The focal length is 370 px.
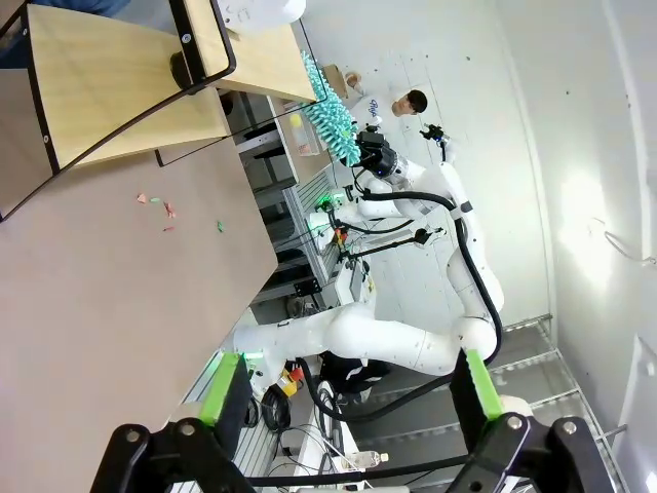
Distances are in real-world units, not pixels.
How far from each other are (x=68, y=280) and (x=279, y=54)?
41.8 centimetres

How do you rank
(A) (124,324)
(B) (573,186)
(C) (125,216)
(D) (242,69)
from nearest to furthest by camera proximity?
(D) (242,69) < (A) (124,324) < (C) (125,216) < (B) (573,186)

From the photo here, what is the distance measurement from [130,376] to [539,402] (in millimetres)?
3249

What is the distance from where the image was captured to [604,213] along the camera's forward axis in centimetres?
214.8

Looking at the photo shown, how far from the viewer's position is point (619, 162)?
1788 millimetres

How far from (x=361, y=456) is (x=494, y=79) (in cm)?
331.7

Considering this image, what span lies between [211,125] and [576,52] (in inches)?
97.70

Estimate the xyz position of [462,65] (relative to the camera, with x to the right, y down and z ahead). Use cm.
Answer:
(125.6, -176.4, 305.7)

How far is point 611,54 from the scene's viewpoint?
147.1 cm

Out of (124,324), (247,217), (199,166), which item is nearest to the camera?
(124,324)

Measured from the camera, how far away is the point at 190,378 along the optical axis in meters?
0.623

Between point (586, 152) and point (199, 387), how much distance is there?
9.131 ft

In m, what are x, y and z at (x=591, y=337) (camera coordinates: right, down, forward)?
(2.376, 0.770, 2.725)

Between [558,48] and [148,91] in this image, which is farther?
[558,48]

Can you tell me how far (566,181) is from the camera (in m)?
2.675

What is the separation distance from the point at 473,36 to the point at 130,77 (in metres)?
3.494

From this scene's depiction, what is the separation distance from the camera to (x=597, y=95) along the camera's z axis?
5.851 feet

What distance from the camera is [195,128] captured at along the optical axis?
547 mm

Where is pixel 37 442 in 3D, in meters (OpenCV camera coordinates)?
(-0.342, 0.223, 0.297)

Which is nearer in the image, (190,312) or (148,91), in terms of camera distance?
(148,91)

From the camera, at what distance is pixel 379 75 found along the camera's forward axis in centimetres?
324.6

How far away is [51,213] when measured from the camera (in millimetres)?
413

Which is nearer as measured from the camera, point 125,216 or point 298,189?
point 125,216
